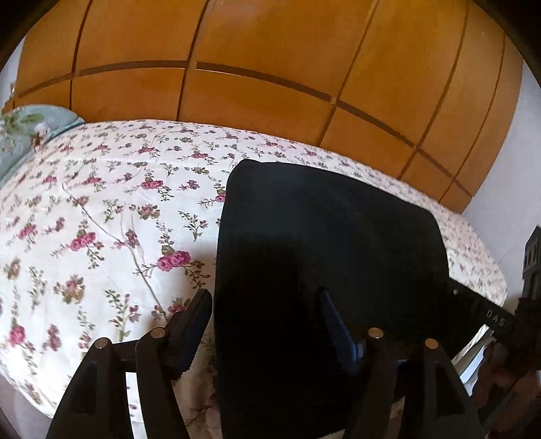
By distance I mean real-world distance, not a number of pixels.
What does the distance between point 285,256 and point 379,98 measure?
603 millimetres

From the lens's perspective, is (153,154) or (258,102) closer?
(153,154)

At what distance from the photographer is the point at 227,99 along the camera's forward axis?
0.436 m

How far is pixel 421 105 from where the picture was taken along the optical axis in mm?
440

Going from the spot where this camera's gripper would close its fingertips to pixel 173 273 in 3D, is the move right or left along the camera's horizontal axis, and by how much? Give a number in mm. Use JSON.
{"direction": "left", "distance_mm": 77}

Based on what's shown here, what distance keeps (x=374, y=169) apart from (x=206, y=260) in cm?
62.6

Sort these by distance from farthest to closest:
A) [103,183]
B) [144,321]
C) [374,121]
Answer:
[374,121], [103,183], [144,321]

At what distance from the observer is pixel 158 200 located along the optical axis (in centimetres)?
21.8

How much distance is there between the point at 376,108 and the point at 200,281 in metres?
0.640

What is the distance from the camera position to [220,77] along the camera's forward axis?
1.283 feet

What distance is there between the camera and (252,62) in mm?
373

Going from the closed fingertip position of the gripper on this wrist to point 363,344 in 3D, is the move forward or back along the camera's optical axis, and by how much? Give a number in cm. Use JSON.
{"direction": "back", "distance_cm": 6.7}

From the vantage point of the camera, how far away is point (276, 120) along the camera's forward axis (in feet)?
1.615

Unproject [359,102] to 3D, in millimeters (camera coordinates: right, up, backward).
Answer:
(267, 374, -459)

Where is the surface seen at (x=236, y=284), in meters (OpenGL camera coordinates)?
(-0.018, -0.032, -0.127)

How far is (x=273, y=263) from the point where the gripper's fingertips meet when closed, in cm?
1.8

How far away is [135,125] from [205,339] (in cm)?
47.1

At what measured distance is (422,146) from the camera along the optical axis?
0.558 m

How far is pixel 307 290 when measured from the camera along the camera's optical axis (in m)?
0.132

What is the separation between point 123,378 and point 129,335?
7.2 cm

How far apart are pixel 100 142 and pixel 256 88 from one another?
0.379 m

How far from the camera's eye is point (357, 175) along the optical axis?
458 mm

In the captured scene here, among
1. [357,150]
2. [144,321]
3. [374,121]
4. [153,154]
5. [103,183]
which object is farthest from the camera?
[357,150]

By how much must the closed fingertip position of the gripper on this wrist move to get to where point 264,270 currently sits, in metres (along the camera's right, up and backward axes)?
(-0.001, 0.011, -0.005)

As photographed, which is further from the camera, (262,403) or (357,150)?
(357,150)

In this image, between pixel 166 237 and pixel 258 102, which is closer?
pixel 166 237

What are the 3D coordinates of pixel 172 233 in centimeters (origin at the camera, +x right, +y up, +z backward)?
(-9.1, 0.1, -19.0)
